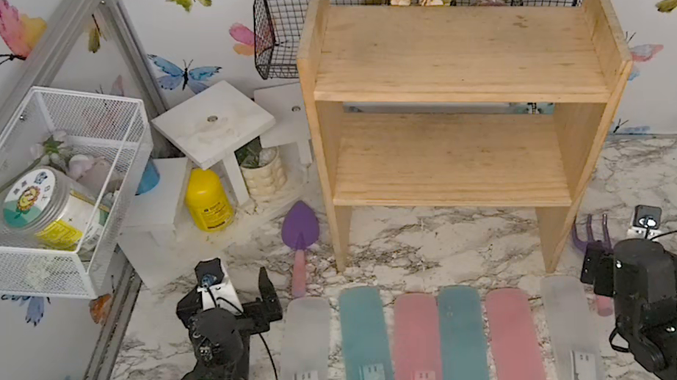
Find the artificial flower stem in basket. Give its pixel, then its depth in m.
(73, 164), 0.766 m
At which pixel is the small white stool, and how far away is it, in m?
(211, 127), 0.942 m
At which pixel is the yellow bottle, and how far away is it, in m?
(208, 201), 0.994 m
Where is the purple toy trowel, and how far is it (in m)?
(300, 224), 1.094 m
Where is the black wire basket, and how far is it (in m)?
(277, 11), 0.987 m
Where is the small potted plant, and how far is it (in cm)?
(262, 168), 106.5 cm
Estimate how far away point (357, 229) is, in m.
1.087
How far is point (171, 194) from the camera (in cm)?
93.5
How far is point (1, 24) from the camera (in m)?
0.781
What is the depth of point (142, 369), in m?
0.904
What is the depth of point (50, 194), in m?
0.639
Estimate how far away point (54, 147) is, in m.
0.764
